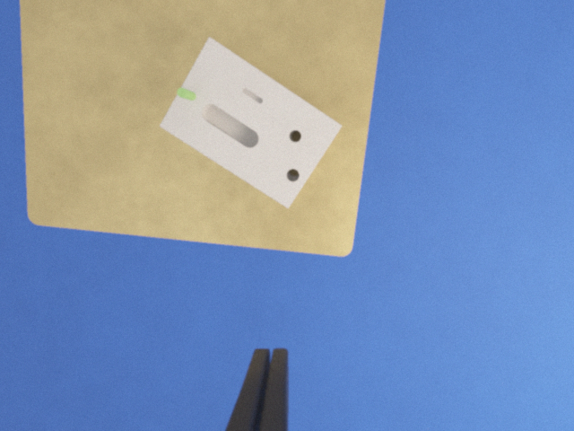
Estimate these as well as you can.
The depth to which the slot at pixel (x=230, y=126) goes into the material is 16 mm.
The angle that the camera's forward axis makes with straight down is 12 deg.
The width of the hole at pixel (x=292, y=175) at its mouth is 12 mm.
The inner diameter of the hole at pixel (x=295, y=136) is 11 mm.
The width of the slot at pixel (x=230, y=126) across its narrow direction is 16 mm.
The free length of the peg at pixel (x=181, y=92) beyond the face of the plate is 29 mm.
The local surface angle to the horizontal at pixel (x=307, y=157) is 0 deg.
